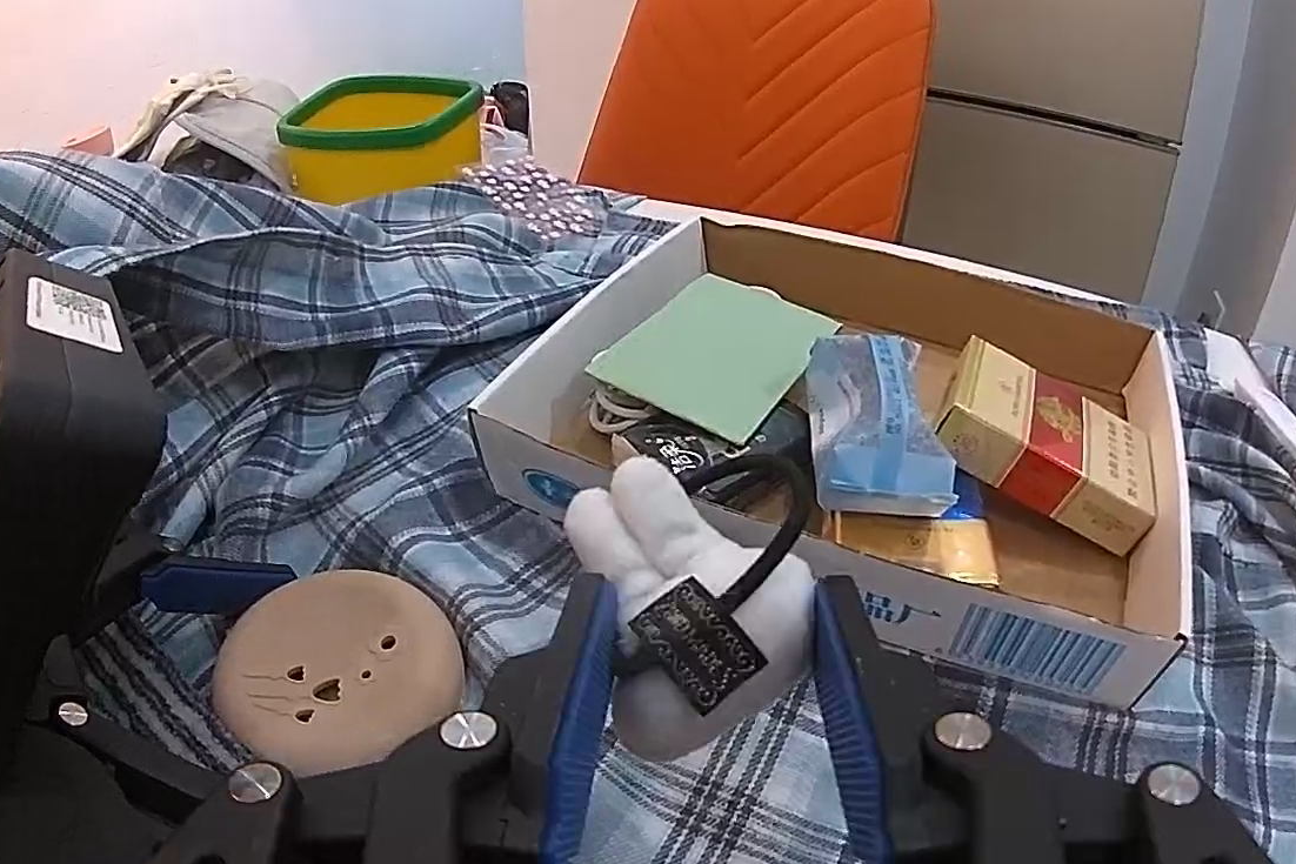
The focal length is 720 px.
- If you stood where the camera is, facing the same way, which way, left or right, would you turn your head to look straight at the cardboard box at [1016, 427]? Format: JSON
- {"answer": "right"}
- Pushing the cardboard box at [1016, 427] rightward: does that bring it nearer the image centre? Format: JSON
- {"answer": "no"}
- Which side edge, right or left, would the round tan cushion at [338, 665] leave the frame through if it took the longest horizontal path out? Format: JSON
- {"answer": "right"}
